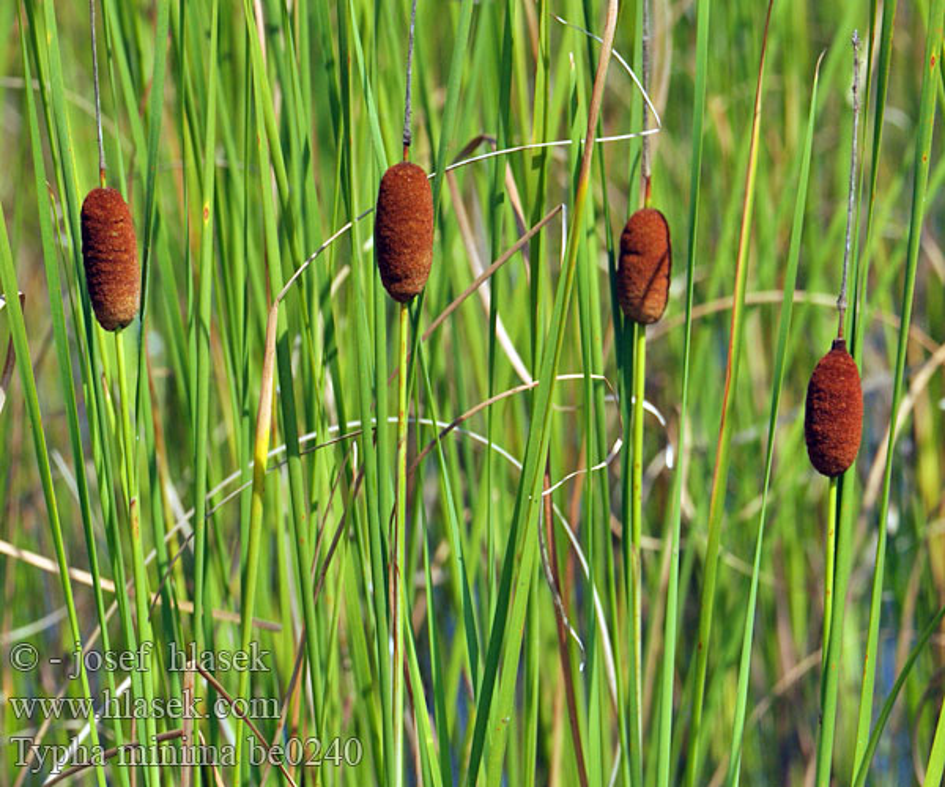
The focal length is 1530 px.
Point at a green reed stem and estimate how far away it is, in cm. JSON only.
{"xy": [829, 559], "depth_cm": 40.7}
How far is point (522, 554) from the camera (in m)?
0.40
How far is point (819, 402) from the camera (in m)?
0.39
